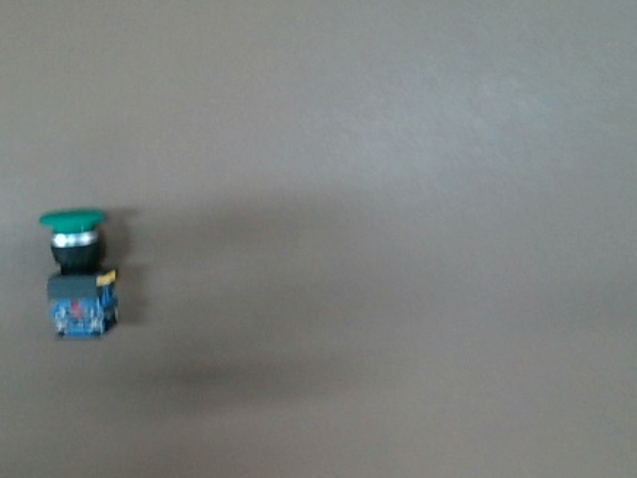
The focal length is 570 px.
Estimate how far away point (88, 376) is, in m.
0.39
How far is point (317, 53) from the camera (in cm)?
32.9
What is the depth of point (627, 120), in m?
0.32
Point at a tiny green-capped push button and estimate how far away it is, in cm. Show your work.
Position in the image: (67, 220)
Endpoints: (43, 224), (102, 219)
Span in the image = √((102 - 43)² + (224 - 219)²) = 59 px
True span ≈ 3.5 cm
Depth = focal length × true span / span in the image = 570 × 3.5 / 59 = 33.8 cm
